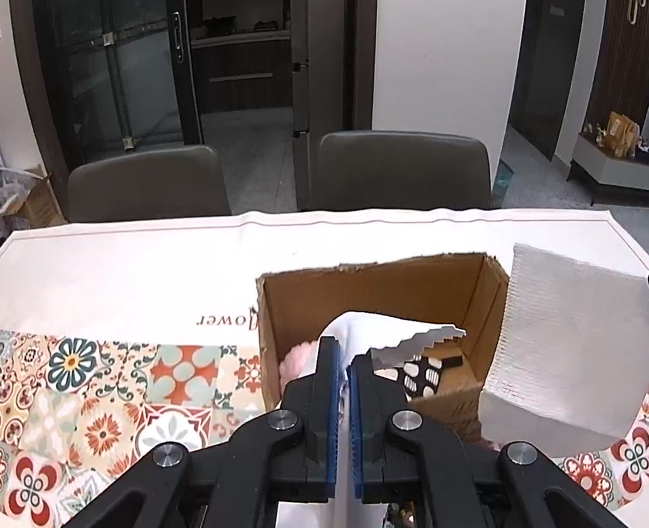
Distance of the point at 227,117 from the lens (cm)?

324.0 cm

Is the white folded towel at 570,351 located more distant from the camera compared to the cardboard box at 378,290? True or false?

False

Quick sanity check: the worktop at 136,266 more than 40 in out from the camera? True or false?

False

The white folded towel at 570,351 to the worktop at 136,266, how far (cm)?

62.6 cm

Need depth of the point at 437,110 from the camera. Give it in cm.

136.1 cm

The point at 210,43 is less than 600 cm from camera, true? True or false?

True

